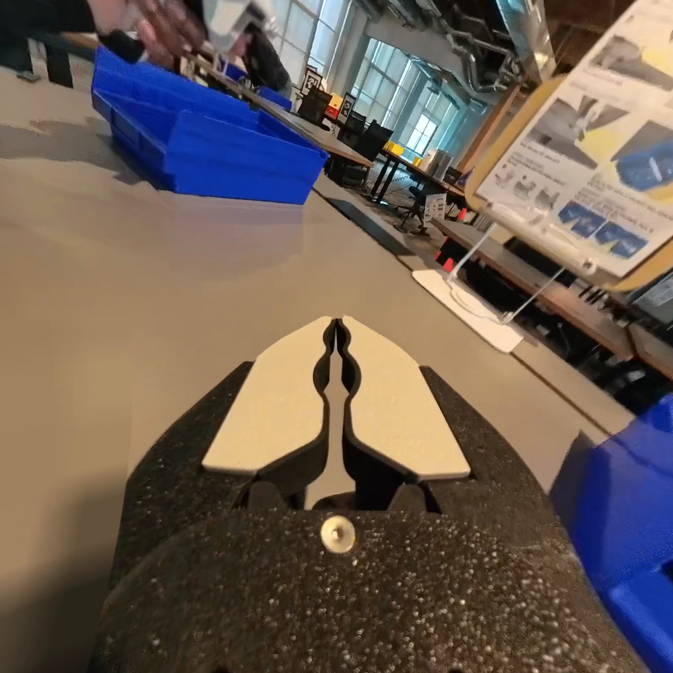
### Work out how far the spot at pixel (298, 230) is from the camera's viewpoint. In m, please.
0.479m

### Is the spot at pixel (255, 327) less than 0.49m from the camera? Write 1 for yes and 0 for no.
1

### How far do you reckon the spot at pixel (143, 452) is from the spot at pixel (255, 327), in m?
0.135m

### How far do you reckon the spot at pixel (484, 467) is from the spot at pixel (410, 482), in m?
0.017m

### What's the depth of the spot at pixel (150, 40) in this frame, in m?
0.279m

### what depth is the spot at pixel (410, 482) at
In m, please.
0.061m

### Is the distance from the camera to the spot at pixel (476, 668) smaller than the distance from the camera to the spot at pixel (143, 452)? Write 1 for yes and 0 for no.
1

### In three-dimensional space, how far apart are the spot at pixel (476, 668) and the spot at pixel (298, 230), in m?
0.502m

